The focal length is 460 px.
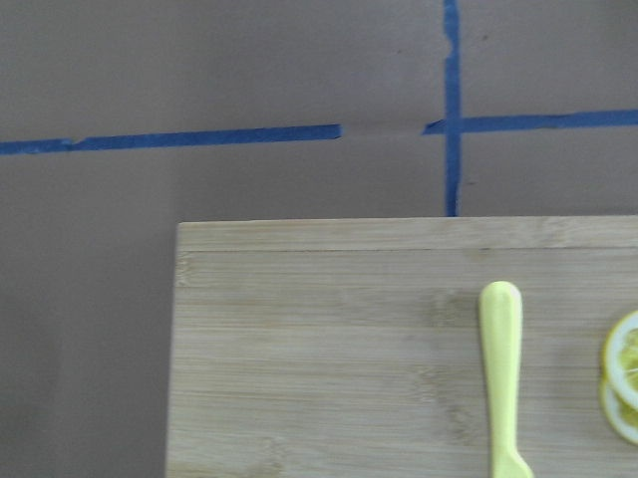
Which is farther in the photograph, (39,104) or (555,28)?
(39,104)

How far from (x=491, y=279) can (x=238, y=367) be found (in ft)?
0.53

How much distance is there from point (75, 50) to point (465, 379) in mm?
353

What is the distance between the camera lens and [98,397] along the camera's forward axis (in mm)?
316

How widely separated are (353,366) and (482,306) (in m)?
0.08

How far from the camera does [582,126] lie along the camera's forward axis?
0.947ft

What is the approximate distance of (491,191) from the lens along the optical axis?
0.960 ft

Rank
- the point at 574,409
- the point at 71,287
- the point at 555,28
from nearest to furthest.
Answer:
the point at 574,409 → the point at 555,28 → the point at 71,287

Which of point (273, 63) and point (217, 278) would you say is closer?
point (217, 278)

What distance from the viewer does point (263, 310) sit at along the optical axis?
288 mm

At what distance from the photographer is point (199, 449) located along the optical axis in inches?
11.26

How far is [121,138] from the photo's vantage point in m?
0.33

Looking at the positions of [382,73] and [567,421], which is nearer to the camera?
[567,421]

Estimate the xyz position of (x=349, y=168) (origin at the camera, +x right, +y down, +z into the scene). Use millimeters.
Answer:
(19, -46, 306)

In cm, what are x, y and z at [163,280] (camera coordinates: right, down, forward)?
(-10.7, 2.9, 31.7)

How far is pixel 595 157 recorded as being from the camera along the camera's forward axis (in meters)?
0.29

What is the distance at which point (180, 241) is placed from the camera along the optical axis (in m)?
0.30

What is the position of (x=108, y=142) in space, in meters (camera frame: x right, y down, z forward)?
(-0.152, -0.068, 0.331)

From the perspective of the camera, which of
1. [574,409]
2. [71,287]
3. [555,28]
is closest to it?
[574,409]

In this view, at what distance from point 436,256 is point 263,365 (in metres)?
0.12

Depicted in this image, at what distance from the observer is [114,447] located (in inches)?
12.28

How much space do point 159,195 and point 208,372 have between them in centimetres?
12.7

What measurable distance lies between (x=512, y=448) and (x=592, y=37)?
0.26 metres
